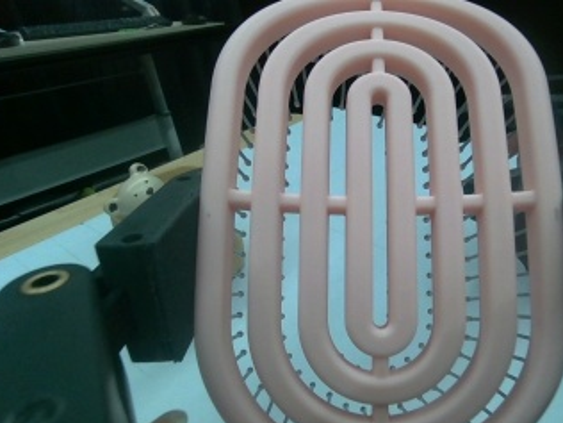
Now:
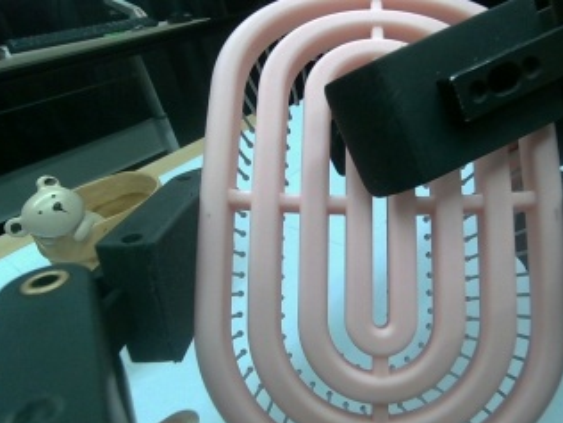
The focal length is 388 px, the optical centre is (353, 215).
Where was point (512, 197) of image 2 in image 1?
moved
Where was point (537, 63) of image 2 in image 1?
moved
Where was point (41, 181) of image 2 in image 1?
[132, 166]
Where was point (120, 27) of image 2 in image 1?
[135, 24]
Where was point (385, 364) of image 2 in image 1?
moved
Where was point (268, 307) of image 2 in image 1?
moved
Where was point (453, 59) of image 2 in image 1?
moved
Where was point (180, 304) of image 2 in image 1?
on the gripper
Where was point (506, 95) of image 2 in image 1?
moved
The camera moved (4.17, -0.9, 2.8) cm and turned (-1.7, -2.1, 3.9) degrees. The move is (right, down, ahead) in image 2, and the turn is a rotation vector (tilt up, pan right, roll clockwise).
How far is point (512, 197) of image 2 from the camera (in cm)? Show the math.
In image 1: it moved, so can't triangulate
Depth ≈ 7.3 cm
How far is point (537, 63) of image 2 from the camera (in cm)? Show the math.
In image 1: it moved, so can't triangulate
Depth ≈ 7.0 cm
